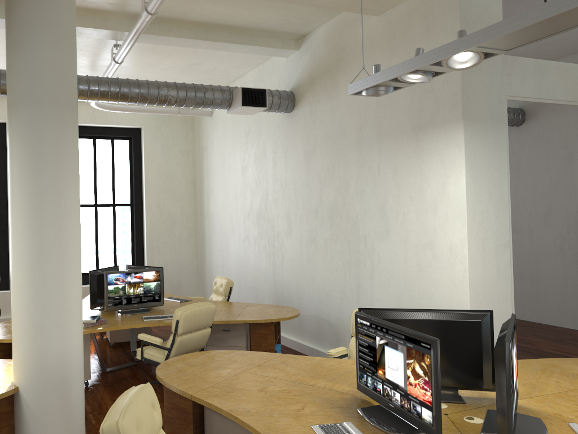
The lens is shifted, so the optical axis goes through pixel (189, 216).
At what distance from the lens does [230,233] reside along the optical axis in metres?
9.42

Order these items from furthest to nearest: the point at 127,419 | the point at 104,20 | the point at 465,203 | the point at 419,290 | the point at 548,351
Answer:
the point at 548,351, the point at 104,20, the point at 419,290, the point at 465,203, the point at 127,419

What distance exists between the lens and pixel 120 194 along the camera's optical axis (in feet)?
61.8

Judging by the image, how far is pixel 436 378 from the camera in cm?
245

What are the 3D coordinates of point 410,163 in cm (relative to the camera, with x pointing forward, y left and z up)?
(519, -230, 55)

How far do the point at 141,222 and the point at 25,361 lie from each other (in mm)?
7320

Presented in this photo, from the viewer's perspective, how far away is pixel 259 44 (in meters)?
6.90

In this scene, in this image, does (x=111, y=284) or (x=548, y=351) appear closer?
(x=111, y=284)

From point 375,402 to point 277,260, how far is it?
4.68 metres

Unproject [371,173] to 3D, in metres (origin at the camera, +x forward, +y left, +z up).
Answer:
(5.74, -2.10, 0.50)

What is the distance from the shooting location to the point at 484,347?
3124mm

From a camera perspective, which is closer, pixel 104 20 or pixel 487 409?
pixel 487 409

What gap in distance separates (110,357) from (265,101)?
13.7 feet

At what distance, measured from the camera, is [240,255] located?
9.03 meters

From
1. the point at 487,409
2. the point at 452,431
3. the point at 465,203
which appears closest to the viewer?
the point at 452,431

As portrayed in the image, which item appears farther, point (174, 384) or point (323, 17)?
point (323, 17)

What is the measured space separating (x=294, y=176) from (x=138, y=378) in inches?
139

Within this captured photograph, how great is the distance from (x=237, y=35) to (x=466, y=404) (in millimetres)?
5287

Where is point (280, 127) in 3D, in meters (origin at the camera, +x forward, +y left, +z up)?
(7.61, -1.40, 1.35)

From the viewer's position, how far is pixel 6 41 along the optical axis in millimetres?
3702

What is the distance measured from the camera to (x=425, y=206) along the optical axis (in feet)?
16.4

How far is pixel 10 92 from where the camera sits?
3651 mm

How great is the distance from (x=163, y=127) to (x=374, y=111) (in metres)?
5.86
